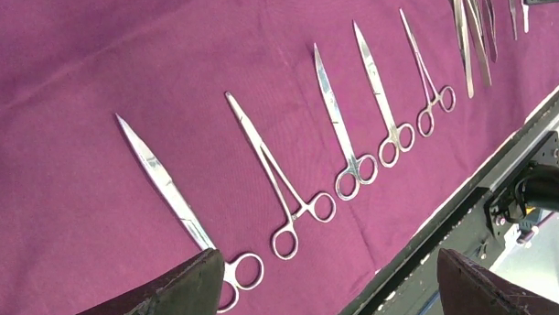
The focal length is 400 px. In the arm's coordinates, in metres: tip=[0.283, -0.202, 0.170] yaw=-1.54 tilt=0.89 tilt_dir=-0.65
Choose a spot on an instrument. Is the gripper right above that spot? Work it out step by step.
Instrument: pixel (155, 171)
Where the gripper would land: (188, 193)
Gap right in the picture ≈ -0.019 m
Gap up in the picture ≈ 0.017 m
Picture right, in the arm's axes = (cos(yaw), sin(yaw)) = (cos(-1.54), sin(-1.54)) = (0.031, -1.000)
Picture up, in the arm's axes = (-sin(yaw), cos(yaw)) = (1.000, 0.031)
Move = gap right × picture right + gap up × picture up = -0.019 × (0.031, -1.000) + 0.017 × (1.000, 0.031) = (0.016, 0.020) m
Target = tip + move = (0.283, -0.202) + (0.016, 0.020) = (0.299, -0.182) m
Distance to move = √(0.016² + 0.020²) = 0.026 m
Lined up (within 0.02 m)? 0.026 ≥ 0.02, so no
